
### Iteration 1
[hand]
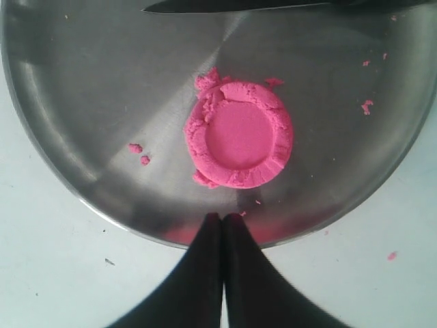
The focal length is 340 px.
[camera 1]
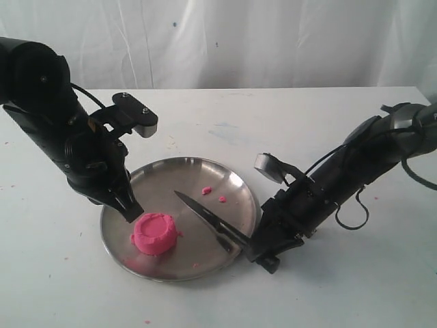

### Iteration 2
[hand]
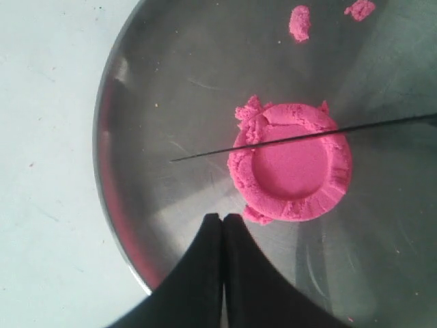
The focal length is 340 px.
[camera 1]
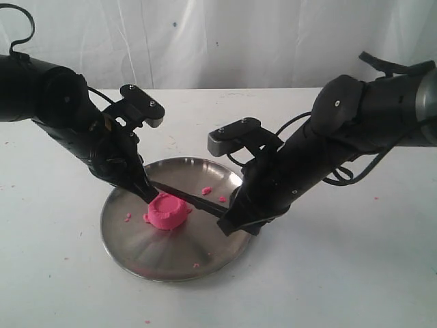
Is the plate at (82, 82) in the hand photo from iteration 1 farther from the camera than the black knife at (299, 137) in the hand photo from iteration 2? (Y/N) Y
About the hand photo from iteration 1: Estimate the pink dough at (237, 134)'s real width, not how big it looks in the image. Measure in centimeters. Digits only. 6.2
